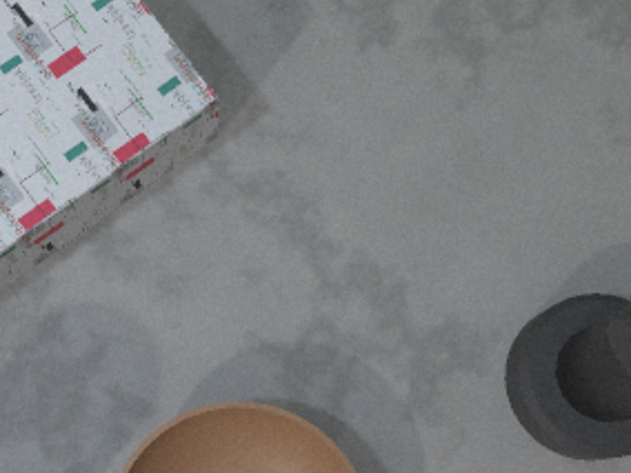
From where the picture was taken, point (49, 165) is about 54.9 cm away.
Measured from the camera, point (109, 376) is 58.9 cm away.
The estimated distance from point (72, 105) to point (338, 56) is 15.7 cm.
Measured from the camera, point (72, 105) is 55.7 cm away.
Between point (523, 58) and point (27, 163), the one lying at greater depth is point (523, 58).
